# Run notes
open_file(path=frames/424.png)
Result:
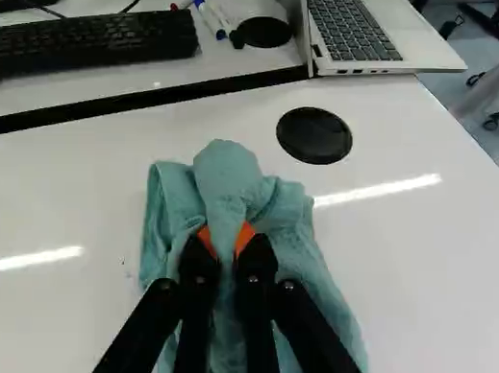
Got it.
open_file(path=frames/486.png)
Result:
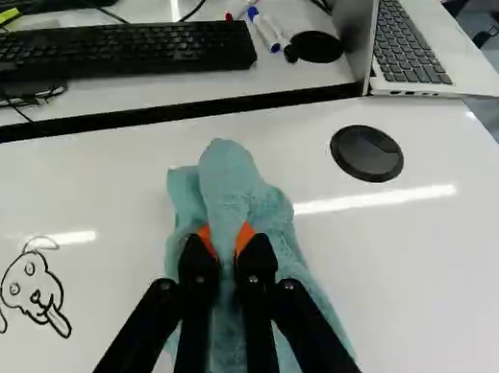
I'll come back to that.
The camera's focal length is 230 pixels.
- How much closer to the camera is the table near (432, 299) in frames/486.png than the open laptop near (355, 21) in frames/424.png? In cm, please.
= 14.9
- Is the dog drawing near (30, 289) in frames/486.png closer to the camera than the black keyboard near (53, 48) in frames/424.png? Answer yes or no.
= yes
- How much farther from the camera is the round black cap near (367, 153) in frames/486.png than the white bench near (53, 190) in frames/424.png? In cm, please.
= 5.0
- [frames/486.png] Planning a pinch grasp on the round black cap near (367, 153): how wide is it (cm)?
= 9.3
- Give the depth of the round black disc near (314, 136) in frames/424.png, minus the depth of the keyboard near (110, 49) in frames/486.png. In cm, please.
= -6.6
